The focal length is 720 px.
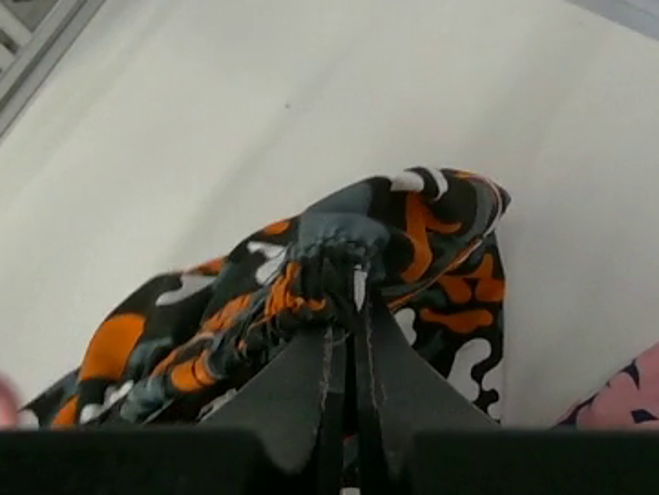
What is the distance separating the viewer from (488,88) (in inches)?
20.94

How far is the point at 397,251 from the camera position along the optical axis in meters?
0.154

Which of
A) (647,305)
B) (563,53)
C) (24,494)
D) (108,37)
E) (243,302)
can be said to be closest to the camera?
(24,494)

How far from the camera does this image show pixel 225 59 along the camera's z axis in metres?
0.582

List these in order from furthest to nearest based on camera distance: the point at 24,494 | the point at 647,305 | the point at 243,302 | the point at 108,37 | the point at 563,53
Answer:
the point at 108,37 > the point at 563,53 > the point at 647,305 > the point at 243,302 > the point at 24,494

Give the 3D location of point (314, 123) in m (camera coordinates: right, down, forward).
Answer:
(-0.011, -0.096, 0.550)

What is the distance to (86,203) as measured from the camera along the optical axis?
56.6cm

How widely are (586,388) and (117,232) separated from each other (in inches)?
14.01

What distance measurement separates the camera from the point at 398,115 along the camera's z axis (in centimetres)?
53.9

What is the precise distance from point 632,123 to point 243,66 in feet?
0.996

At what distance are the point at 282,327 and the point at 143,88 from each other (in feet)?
1.612

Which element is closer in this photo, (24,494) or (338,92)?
(24,494)

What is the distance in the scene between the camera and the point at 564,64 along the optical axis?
20.73 inches

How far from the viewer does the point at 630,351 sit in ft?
1.508

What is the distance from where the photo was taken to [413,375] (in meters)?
0.096

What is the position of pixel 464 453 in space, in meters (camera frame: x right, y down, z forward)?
(0.006, 0.009, 0.033)

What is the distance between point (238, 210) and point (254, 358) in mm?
397

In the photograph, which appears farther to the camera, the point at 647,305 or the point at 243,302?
the point at 647,305

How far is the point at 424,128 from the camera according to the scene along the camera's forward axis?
0.532 m

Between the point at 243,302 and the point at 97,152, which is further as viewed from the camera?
the point at 97,152

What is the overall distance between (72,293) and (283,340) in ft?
1.451

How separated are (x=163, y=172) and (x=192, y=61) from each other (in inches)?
3.93

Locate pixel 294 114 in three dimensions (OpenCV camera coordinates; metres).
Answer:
(-0.027, -0.104, 0.555)
